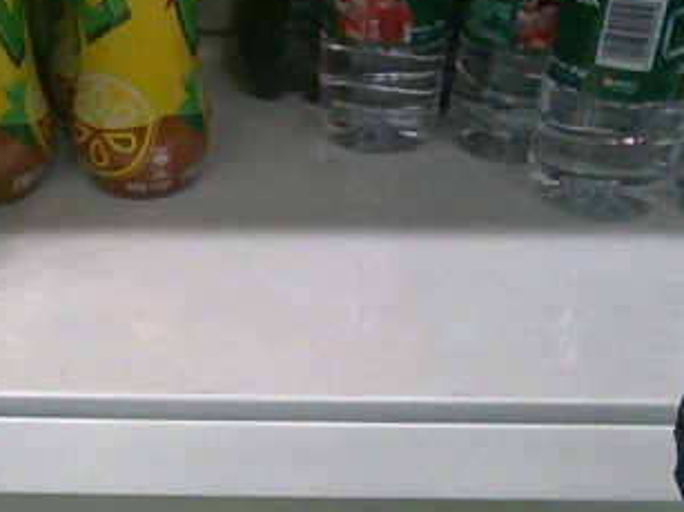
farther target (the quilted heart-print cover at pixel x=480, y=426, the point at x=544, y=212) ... Not in this picture.
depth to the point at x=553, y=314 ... 15 inches.
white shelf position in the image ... x=226, y=308
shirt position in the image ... Not in view.
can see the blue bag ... No.
